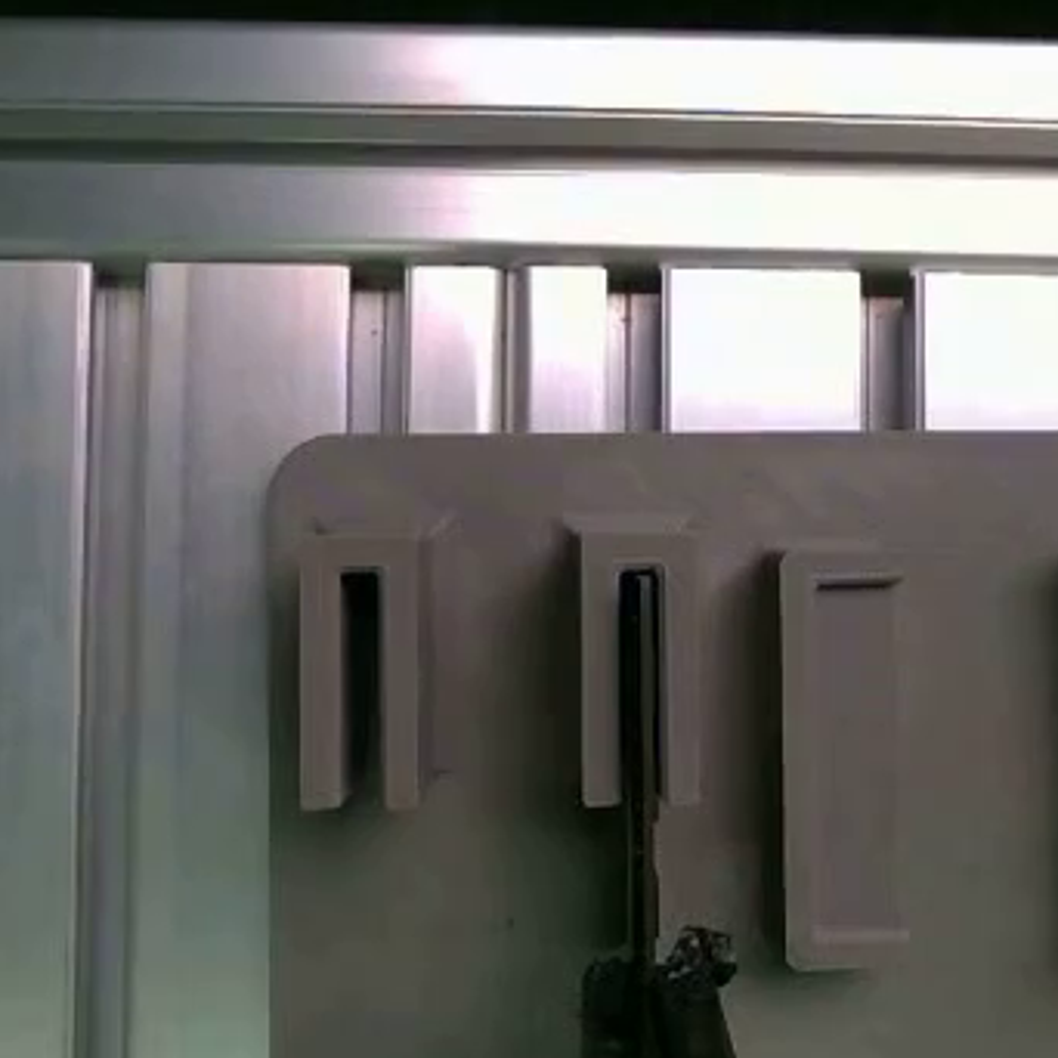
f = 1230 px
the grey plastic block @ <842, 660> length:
0.06 m
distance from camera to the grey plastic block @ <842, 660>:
0.17 m
